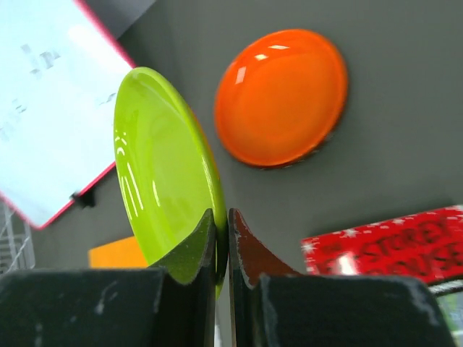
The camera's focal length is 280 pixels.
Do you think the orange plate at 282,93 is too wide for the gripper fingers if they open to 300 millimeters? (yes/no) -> no
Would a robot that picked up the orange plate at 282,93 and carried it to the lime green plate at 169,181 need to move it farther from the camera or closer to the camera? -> closer
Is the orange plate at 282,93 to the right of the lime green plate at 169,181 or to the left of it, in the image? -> right
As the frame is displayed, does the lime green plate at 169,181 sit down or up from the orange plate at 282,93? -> down
